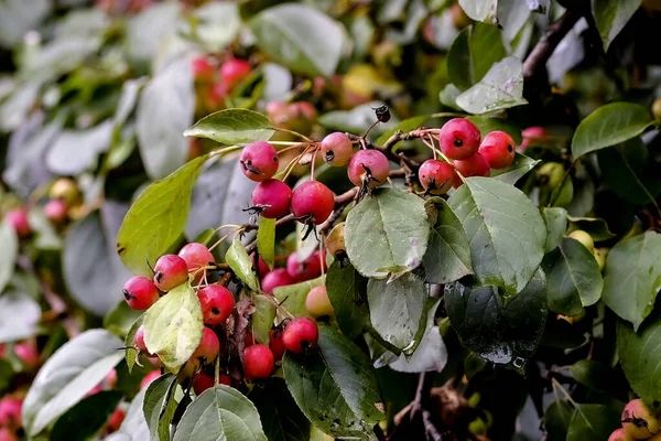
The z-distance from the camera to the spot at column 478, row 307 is 42 centimetres.
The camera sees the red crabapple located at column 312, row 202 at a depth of 41 centimetres.
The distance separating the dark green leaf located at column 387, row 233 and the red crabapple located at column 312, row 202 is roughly 3 centimetres.
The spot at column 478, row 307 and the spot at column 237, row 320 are 9 centimetres apart.
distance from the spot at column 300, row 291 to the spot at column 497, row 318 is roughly 9 centimetres
